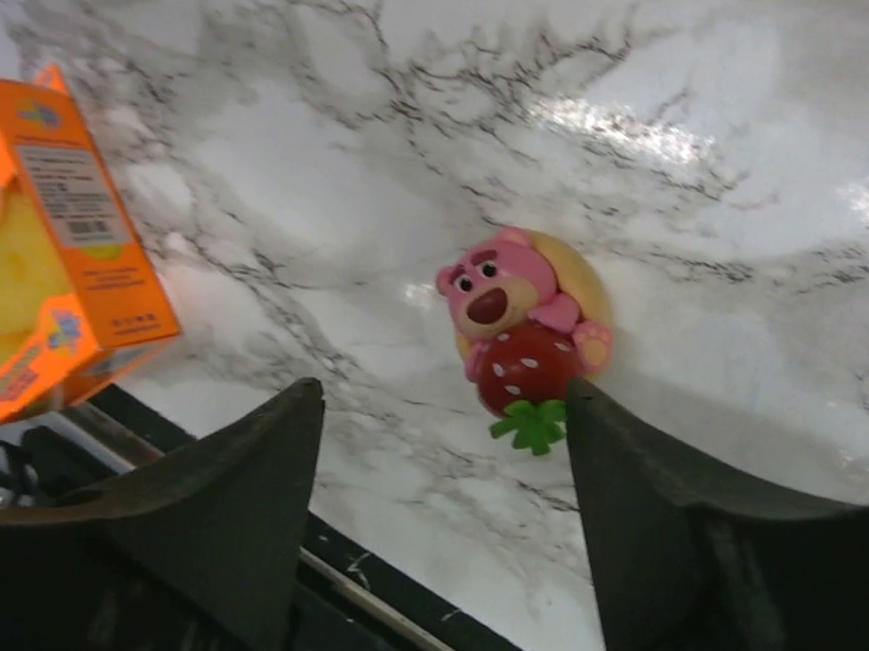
If the photo were cut vertically halfway between the pink bear located at 523,326 and the orange packet located at 58,256, would the orange packet located at 58,256 be on the right or left piece?
left
A mislabeled point sits on the orange packet located at 58,256 although it was supposed to mark the pink bear located at 523,326. Is the mistake an offset to the left or right?
left
